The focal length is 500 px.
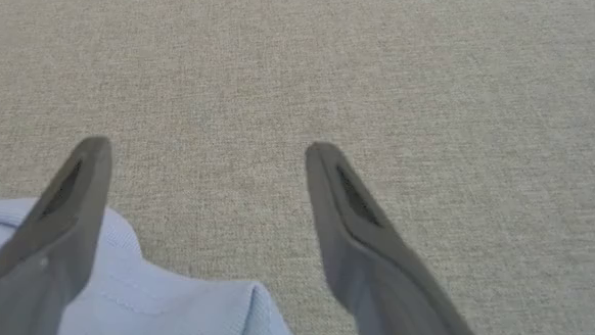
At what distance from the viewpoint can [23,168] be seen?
0.679 feet

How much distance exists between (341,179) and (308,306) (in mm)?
89

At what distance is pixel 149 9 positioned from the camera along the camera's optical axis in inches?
11.27

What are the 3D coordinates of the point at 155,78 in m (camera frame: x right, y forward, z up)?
(-0.070, 0.244, 0.045)

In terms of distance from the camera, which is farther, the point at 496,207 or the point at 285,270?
the point at 496,207

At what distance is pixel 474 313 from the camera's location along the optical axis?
0.18 meters

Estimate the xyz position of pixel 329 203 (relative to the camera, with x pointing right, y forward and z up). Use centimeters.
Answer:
(0.6, 9.7, -0.6)

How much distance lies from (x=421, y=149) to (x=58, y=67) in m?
0.18

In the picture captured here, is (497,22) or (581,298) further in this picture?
(497,22)

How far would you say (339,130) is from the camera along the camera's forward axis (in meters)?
0.22

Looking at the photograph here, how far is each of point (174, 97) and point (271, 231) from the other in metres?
0.09

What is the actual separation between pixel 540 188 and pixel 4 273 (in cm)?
19.5

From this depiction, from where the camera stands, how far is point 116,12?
0.28 m

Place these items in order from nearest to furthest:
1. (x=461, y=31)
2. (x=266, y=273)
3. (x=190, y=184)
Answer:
(x=266, y=273) < (x=190, y=184) < (x=461, y=31)

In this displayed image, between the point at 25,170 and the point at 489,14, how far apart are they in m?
0.24

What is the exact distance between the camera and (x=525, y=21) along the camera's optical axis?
0.27 meters

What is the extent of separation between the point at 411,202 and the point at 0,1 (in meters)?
0.28

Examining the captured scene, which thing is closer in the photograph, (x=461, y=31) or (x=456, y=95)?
(x=456, y=95)

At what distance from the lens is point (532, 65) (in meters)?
0.25

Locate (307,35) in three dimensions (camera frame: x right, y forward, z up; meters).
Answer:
(0.006, 0.266, 0.069)

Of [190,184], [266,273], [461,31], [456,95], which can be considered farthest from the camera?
[461,31]

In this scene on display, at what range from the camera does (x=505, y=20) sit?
10.74 inches

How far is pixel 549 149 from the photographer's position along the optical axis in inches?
8.79
